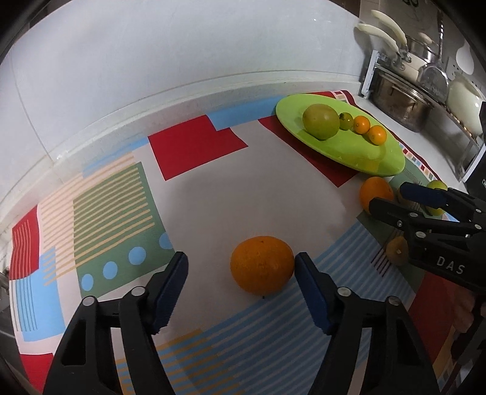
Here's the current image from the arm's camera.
A robot ignoring depth compares the image sizes of the orange at (262, 261) and the yellow-green fruit at (319, 118). Would it overestimate or underestimate the true size of the orange at (262, 261) relative to the yellow-green fruit at (319, 118)?
A. overestimate
B. underestimate
A
Compared with the orange at (262, 261), does the yellow-green fruit at (319, 118) need the focus ring turned more toward minimum focus?
A. no
B. yes
A
